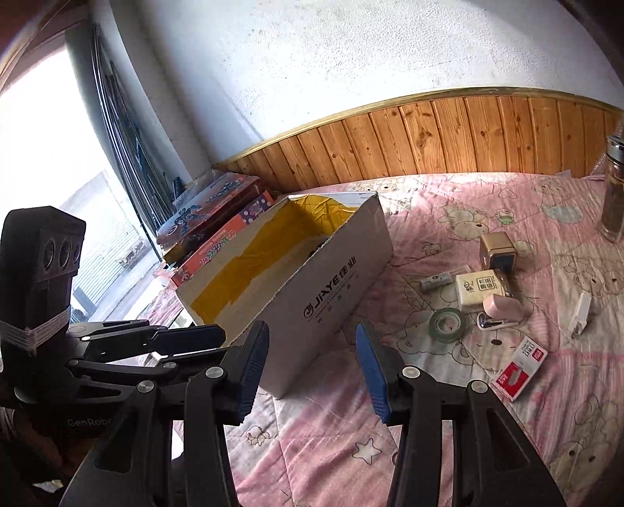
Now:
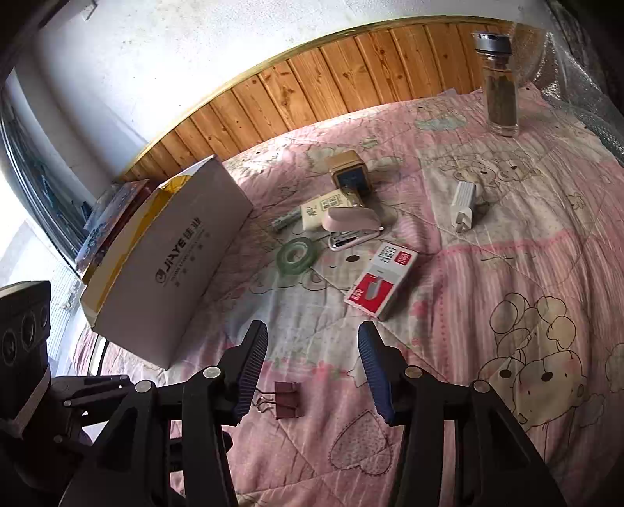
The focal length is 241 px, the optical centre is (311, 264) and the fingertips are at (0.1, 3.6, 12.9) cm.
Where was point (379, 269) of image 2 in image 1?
[521, 361]
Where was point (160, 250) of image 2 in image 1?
[316, 284]
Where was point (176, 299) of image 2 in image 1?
[313, 335]
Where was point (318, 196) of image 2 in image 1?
[469, 268]
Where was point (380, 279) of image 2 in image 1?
[520, 369]
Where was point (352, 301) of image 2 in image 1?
[498, 384]
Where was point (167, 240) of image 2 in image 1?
[325, 275]
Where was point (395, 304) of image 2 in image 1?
[523, 391]
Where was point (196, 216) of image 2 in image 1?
[353, 255]
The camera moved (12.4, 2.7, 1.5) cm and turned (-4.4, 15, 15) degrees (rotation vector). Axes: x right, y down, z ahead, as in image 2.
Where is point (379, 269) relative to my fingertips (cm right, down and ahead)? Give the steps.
Match in image 1: (521, 361)
Lens distortion: too large to triangulate
Depth ≈ 20.3 cm
Right of the camera ≈ 5.9 cm
Down from the camera ≈ 0.4 cm
Offset = (right, down, depth) − fingertips = (5.9, 0.4, 20.3) − (0.1, 3.6, 12.9) = (5.8, -3.2, 7.4) cm
Between the fingers? no
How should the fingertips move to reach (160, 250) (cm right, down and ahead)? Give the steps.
Match in image 1: (316, 284)
Lens distortion: too large to triangulate
Depth ≈ 25.4 cm
Right of the camera ≈ -18.7 cm
Down from the camera ≈ -1.7 cm
Offset = (right, down, depth) − fingertips = (-18.7, -1.7, 25.4) − (0.1, 3.6, 12.9) = (-18.8, -5.3, 12.5) cm
Between the fingers? no
